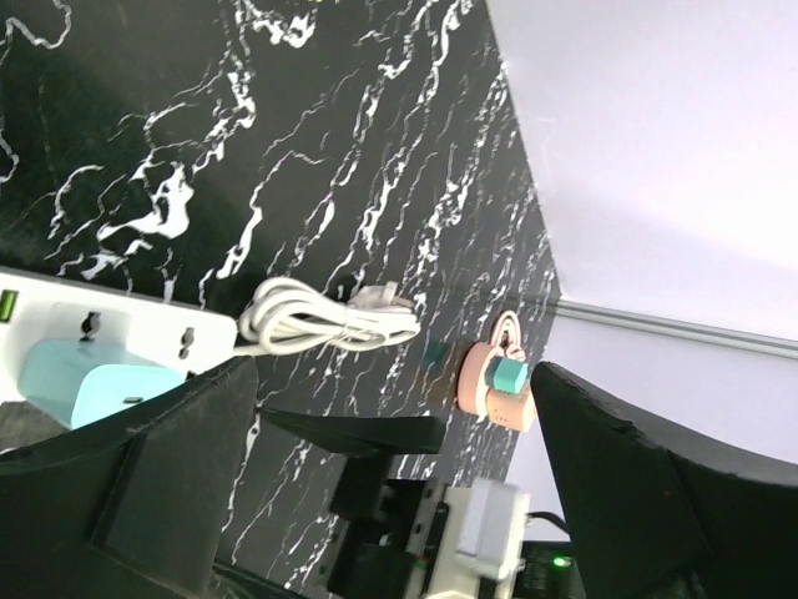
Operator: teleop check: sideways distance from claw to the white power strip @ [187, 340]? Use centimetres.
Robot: left 11.0 centimetres
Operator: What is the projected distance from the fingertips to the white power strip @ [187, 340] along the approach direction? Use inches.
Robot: around 2.7 inches
